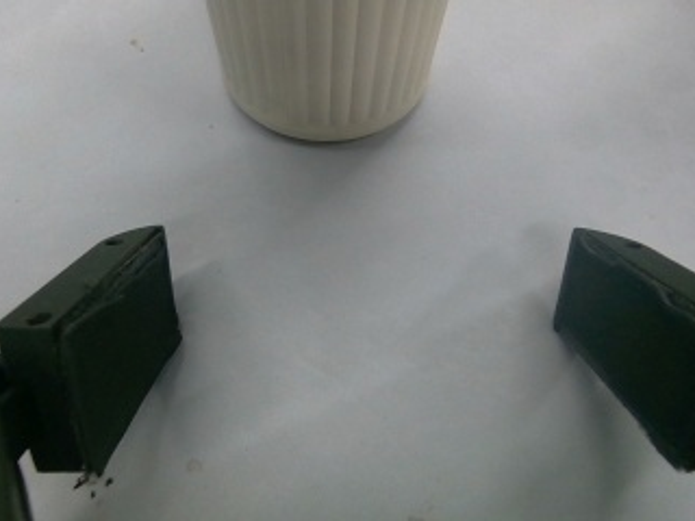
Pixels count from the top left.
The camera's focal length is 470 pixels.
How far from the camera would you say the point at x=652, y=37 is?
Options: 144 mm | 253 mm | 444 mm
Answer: 144 mm
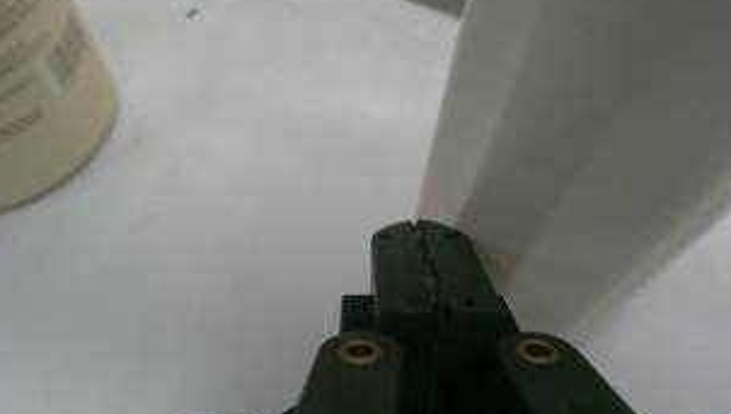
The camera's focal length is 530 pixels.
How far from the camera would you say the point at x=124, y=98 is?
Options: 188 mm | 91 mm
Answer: 188 mm
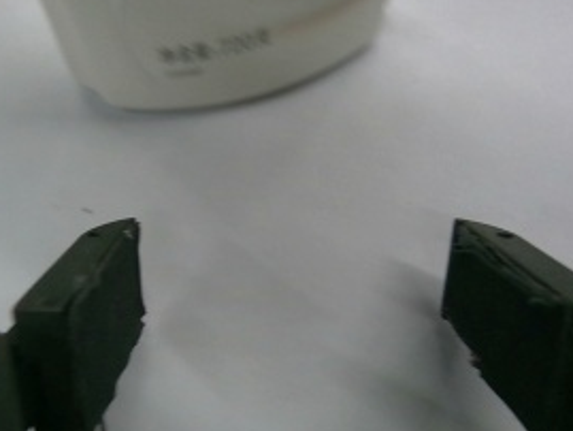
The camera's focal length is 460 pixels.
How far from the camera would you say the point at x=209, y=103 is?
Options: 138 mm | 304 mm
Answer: 138 mm
